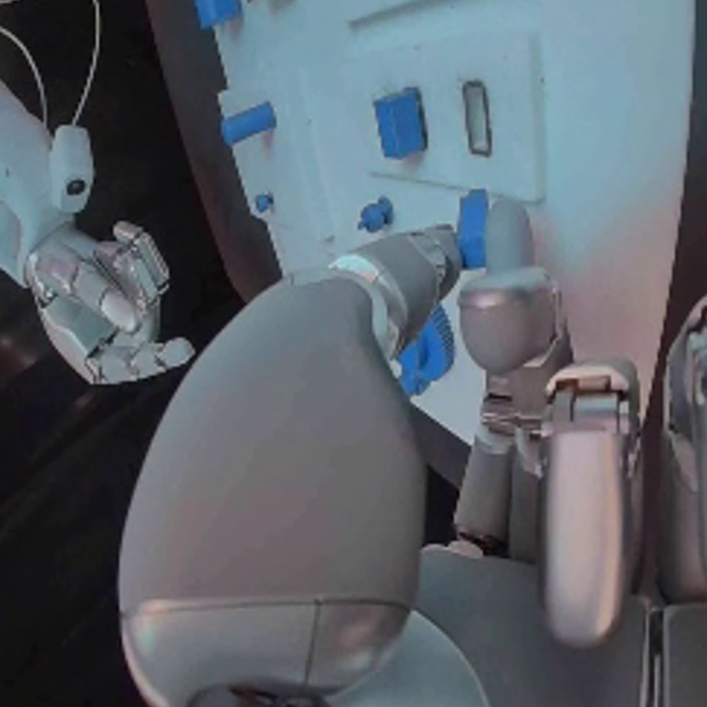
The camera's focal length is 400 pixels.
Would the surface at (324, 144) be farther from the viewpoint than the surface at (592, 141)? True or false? true
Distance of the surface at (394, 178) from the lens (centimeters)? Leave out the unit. 21.1
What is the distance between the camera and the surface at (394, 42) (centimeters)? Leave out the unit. 16.2
